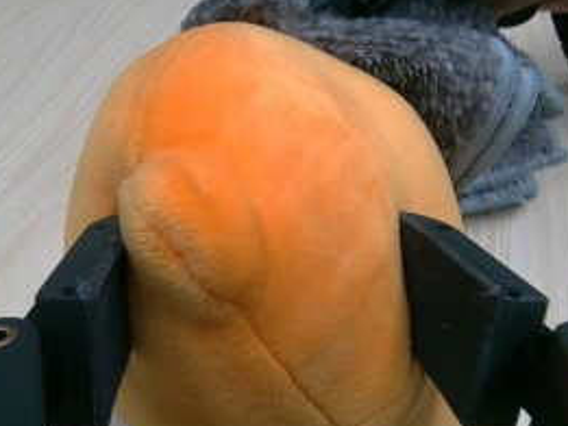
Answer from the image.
checking depth order, the spot at pixel (405,85) or the spot at pixel (151,403) nearer the camera? Answer: the spot at pixel (151,403)
Between the spot at pixel (251,416) and the spot at pixel (14,20), which is at greater depth? Answer: the spot at pixel (14,20)
How far is the spot at pixel (266,140) away from the spot at pixel (14,20)? Answer: roughly 15.4 in
